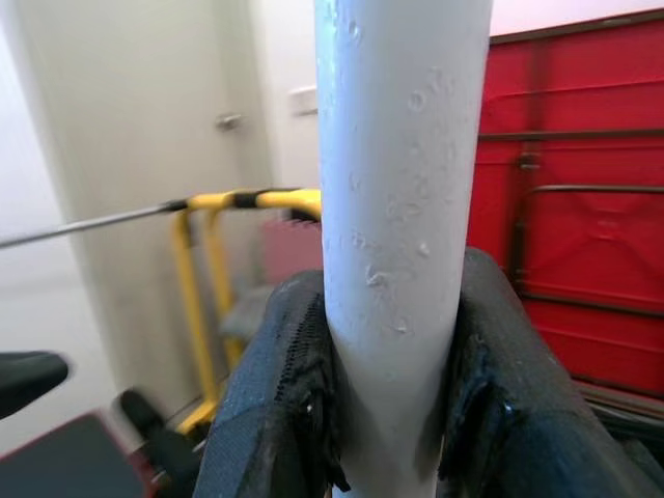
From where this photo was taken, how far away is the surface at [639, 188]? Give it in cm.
It's 82.4 centimeters away.
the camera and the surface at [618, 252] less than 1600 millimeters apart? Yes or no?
yes
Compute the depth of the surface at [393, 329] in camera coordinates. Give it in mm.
Somewhere near 62 millimeters.
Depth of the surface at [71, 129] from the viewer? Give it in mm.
The surface at [71, 129] sits about 960 millimeters away.
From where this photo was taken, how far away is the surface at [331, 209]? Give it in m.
About 0.062 meters from the camera.
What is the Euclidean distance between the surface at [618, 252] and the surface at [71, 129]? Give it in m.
It comes to 1.228 meters.
